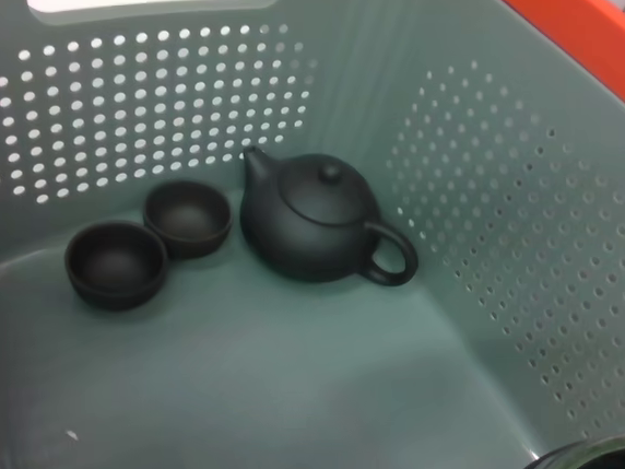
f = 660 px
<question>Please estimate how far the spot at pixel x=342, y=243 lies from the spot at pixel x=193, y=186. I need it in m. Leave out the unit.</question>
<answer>0.094</answer>
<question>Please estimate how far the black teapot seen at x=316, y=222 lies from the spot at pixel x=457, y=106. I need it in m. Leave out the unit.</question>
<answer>0.096</answer>
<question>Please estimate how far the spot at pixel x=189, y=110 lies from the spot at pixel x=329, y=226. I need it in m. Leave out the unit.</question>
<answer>0.096</answer>
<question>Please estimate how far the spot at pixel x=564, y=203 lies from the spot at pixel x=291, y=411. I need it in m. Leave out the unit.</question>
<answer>0.165</answer>
